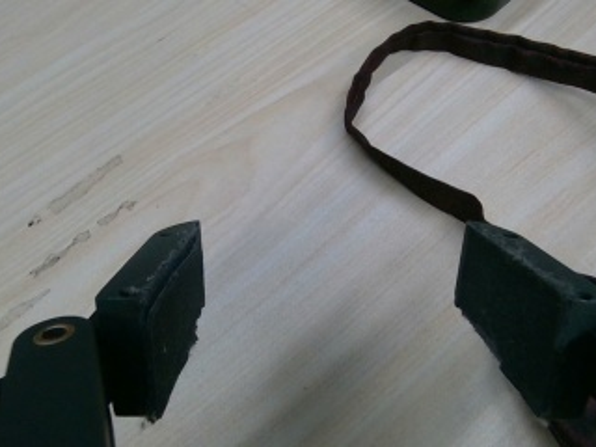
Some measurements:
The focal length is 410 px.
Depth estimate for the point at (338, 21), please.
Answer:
About 8.2 inches.
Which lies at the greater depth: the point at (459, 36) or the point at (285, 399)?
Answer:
The point at (459, 36).
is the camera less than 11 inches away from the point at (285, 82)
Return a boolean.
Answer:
True
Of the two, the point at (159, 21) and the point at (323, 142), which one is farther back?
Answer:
The point at (159, 21).
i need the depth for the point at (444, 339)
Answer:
About 5.4 inches.
